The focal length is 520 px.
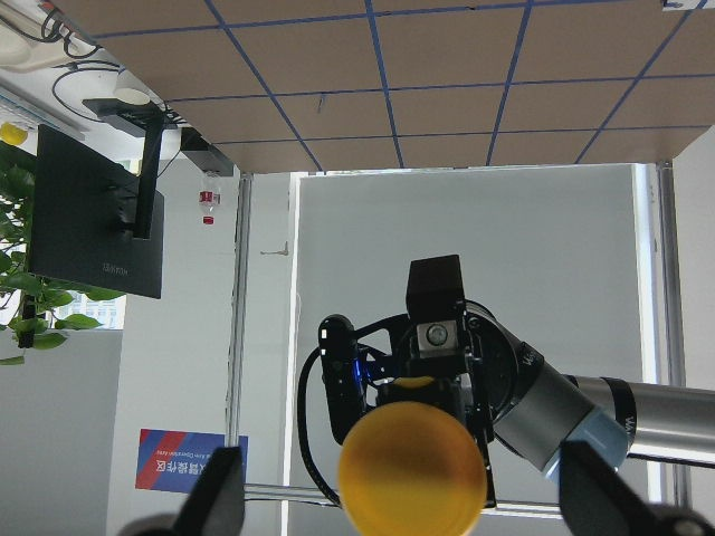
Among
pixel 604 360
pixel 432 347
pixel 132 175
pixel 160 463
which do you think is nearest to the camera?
pixel 432 347

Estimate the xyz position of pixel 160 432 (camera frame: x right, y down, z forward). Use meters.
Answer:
(-0.985, 0.814, 2.565)

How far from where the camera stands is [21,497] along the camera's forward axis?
2705mm

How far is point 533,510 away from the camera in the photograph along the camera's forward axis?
3.953ft

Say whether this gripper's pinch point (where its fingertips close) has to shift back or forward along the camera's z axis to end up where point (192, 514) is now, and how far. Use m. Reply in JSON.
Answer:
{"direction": "back", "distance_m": 0.049}

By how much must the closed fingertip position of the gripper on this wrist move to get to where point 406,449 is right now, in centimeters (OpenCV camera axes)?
(0.8, 1.9, 6.1)

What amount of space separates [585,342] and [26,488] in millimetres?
2923

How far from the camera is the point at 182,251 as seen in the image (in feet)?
8.790

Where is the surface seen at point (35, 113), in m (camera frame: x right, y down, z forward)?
(-0.818, -0.391, 1.304)

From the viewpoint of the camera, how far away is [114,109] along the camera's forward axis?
4.181 feet

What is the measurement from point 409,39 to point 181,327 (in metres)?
2.122

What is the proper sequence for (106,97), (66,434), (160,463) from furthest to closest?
(66,434) → (160,463) → (106,97)

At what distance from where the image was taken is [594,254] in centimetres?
242.1

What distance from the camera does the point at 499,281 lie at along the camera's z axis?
247.4cm

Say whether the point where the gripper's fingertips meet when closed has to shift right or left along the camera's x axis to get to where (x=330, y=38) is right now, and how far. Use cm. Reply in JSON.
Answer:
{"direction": "left", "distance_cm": 6.2}

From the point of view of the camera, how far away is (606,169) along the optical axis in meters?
2.468

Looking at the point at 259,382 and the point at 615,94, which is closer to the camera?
the point at 615,94

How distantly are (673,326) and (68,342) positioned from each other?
9.177ft

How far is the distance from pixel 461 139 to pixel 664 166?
0.577m

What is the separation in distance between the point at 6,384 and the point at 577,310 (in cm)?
298.2

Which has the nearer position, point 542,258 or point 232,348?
point 232,348

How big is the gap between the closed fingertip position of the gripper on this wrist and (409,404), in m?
0.078

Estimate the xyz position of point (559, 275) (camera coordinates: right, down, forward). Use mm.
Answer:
(933, 33, 2434)

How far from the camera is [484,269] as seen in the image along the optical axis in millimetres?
2493

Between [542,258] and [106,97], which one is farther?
[542,258]

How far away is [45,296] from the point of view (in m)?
2.758

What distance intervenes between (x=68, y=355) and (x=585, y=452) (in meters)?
3.128
